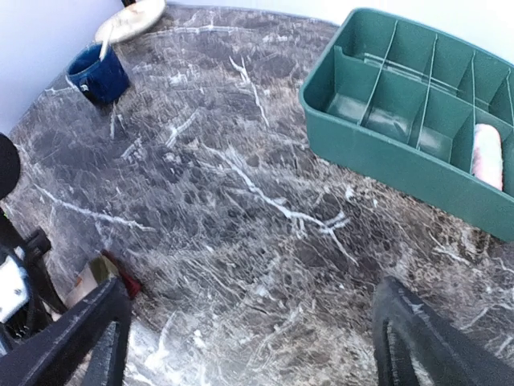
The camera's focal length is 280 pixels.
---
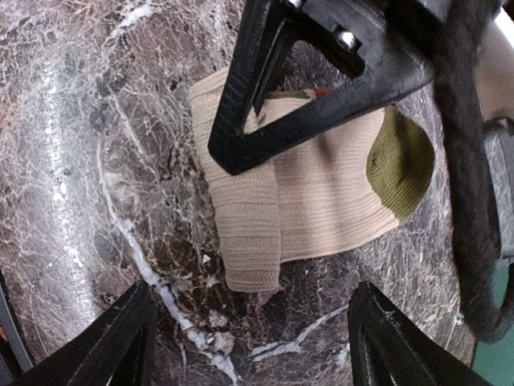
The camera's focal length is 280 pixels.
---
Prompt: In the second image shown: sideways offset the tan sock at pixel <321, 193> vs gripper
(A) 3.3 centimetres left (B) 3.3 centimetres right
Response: B

